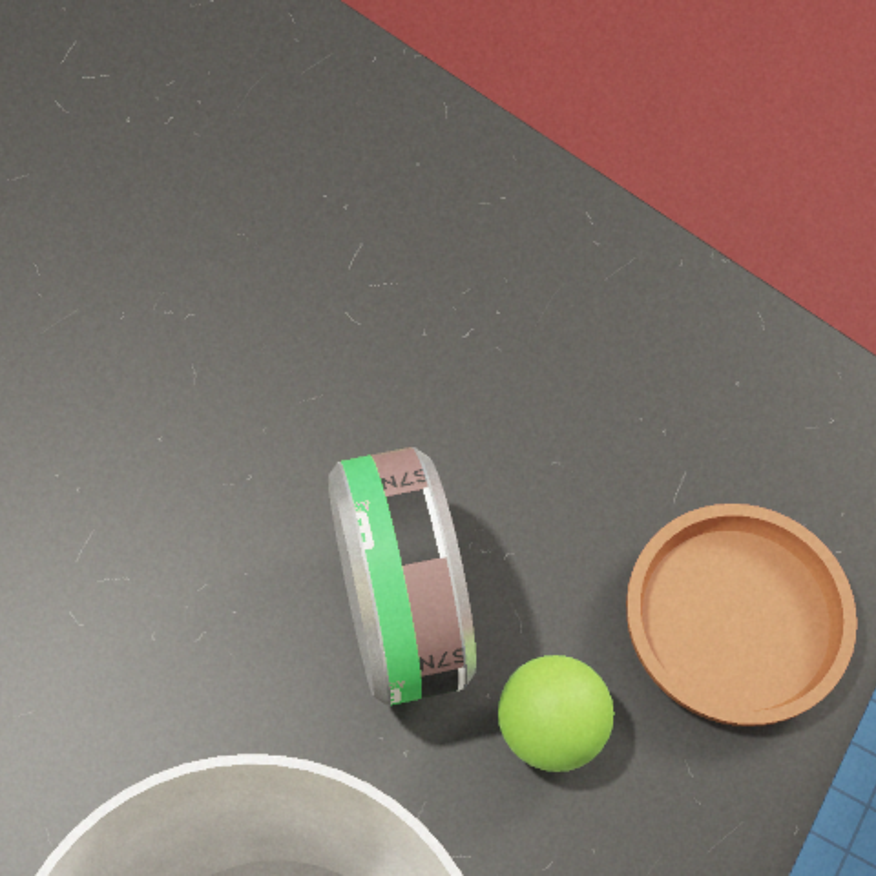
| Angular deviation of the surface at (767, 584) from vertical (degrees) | 90 |
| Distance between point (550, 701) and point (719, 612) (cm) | 8.7 |
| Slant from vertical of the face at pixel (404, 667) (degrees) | 29 |
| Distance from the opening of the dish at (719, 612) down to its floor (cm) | 1.0 |
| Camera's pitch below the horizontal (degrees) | 67 |
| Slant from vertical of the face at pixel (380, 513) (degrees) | 78 |
